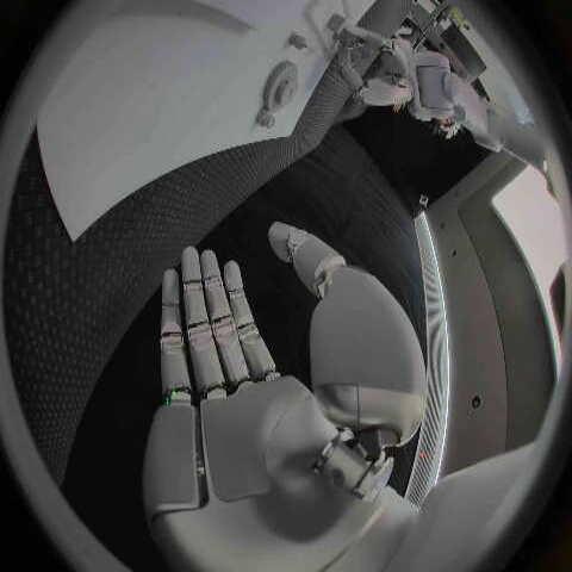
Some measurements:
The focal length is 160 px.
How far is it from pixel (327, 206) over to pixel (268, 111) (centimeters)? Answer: I get 118cm.
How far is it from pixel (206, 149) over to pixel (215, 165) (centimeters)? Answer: I get 3cm.
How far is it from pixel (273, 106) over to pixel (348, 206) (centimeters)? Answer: I get 141cm.
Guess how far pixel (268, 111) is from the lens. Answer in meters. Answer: Around 0.16m.
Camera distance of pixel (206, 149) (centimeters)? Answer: 14cm.
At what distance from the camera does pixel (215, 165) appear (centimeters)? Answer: Roughly 17cm.
